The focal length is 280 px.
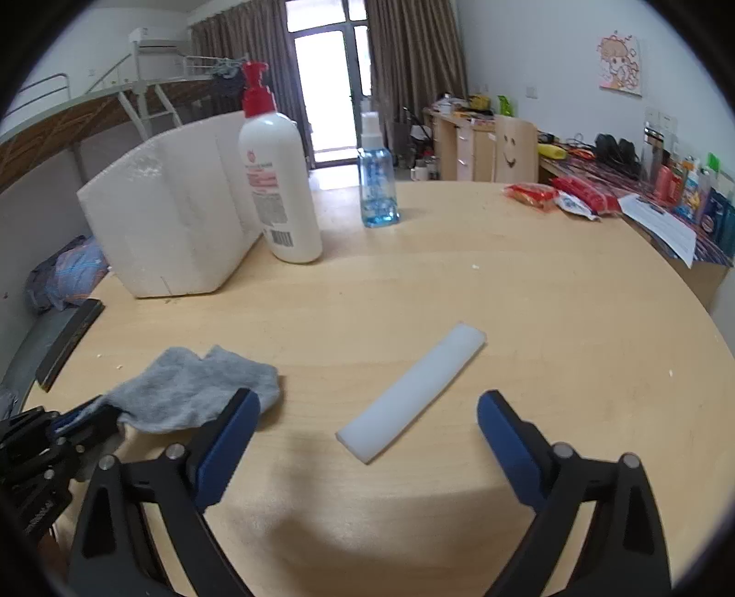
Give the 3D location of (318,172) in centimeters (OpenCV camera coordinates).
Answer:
(-61.8, -174.8, 318.0)

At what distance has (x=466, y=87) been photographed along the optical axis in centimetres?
233.0

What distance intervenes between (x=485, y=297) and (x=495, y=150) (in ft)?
3.29

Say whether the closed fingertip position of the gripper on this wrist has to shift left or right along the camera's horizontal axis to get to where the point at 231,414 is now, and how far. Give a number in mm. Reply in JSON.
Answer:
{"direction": "left", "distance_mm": 48}

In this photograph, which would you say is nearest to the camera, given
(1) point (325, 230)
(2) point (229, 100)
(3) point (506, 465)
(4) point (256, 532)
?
(3) point (506, 465)

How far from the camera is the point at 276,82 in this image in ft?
7.87

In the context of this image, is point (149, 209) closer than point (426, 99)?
Yes

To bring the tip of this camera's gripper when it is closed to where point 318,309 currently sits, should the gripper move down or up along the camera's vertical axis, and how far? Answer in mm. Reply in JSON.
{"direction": "up", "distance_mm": 39}

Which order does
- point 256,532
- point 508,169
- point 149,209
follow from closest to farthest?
point 256,532
point 149,209
point 508,169

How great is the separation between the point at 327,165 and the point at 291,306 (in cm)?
368.0

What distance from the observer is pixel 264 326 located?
207mm

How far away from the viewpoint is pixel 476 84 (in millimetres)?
2073

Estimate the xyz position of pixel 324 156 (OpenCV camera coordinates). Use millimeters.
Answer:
(-578, -2054, 3278)

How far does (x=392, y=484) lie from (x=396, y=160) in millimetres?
3383

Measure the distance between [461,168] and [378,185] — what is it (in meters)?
1.58

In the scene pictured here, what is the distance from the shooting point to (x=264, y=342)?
194mm

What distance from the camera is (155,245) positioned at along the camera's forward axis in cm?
20.6

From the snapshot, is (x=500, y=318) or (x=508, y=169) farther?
(x=508, y=169)

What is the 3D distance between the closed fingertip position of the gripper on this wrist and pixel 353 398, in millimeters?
31

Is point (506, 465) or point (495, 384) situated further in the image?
point (495, 384)

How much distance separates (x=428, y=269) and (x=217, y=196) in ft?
0.69

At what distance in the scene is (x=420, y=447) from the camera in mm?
131

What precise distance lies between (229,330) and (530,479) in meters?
0.22

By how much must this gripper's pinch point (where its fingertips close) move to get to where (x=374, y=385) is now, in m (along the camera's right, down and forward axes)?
(0.002, 0.006, 0.032)

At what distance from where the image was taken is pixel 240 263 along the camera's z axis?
0.926 feet

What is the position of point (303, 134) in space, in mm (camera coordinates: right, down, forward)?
(-803, -2229, 2956)

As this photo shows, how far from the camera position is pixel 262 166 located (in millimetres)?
197
